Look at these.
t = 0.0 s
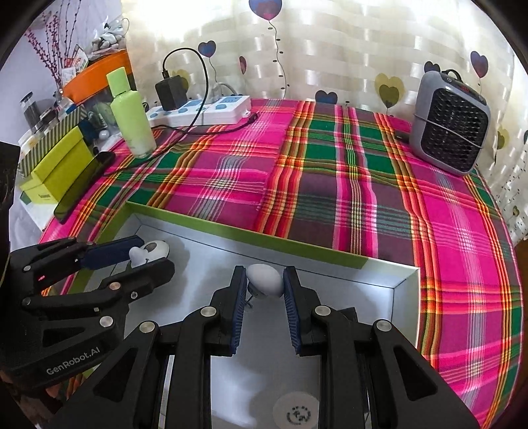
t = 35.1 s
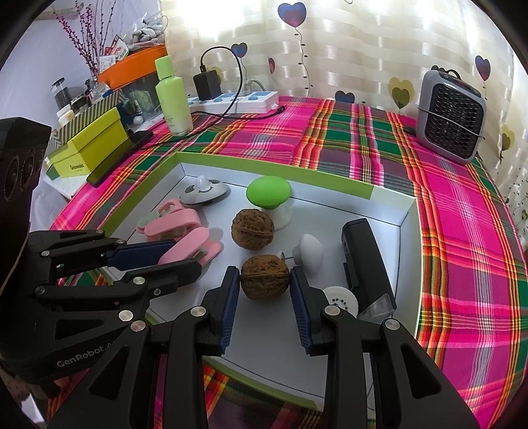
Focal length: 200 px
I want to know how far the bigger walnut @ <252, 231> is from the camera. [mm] 134 mm
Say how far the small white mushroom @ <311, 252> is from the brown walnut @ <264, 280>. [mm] 33 mm
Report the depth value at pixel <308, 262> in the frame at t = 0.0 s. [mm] 128 mm
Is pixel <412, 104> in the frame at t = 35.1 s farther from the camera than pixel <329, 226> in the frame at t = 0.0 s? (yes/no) yes
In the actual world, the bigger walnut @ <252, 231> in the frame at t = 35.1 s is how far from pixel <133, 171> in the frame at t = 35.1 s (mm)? 251 mm
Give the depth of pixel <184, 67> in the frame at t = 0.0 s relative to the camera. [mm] 364 mm
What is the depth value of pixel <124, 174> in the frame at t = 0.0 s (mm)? 252 mm
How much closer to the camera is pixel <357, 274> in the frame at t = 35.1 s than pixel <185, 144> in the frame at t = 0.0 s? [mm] 169 mm
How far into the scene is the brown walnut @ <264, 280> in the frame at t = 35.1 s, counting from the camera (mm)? 109 mm
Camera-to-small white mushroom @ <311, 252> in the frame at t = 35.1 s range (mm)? 119 mm
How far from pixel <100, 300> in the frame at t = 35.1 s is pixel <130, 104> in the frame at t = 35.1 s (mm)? 597 mm
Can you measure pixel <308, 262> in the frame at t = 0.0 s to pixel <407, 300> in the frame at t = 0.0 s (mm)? 72 mm
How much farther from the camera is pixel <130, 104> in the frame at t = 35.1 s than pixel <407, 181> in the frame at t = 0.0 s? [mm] 234 mm
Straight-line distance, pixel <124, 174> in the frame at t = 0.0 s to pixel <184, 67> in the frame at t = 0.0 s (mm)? 325 mm
